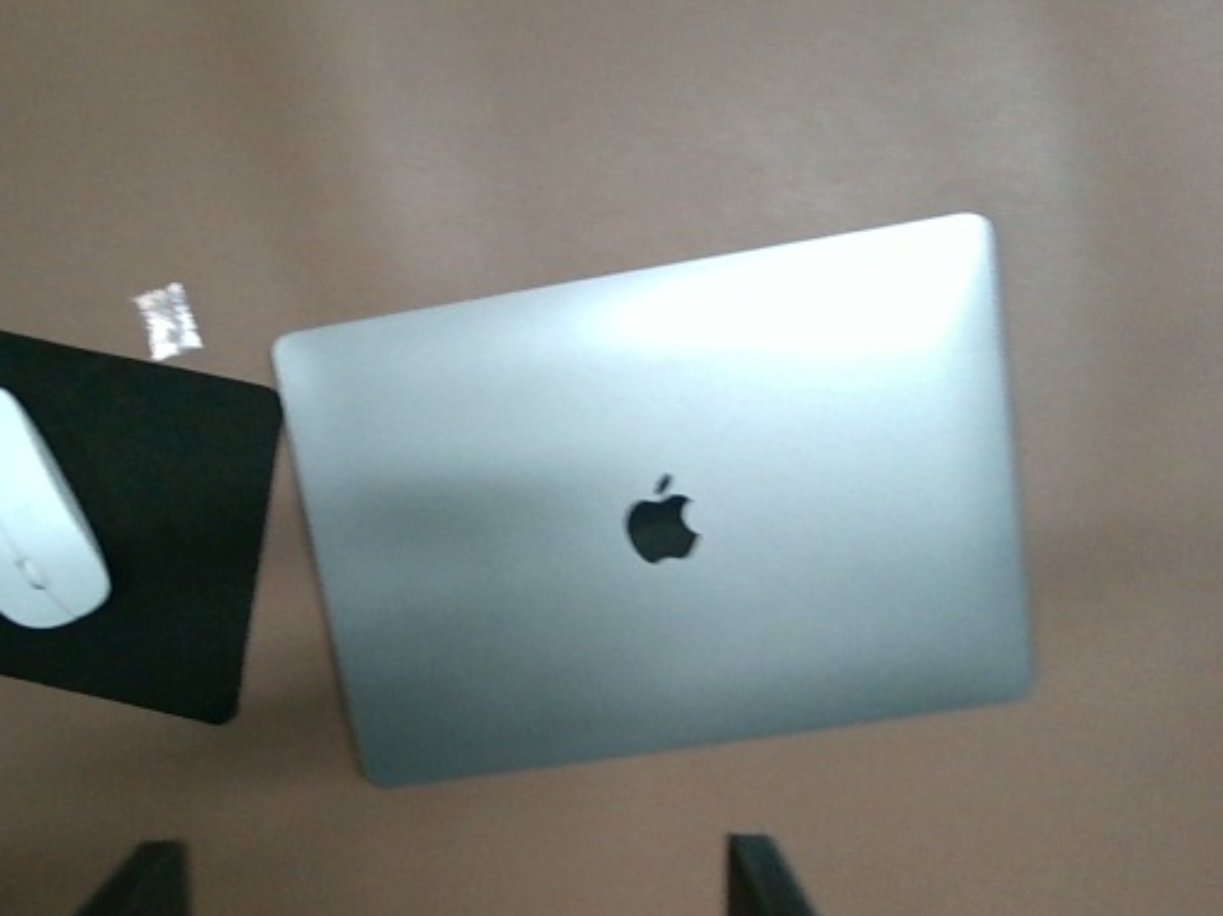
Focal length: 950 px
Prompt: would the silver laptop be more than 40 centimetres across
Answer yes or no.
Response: No.

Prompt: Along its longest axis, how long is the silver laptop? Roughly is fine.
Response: Approximately 30 centimetres.

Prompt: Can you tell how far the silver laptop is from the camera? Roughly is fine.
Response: Approximately 41 centimetres.

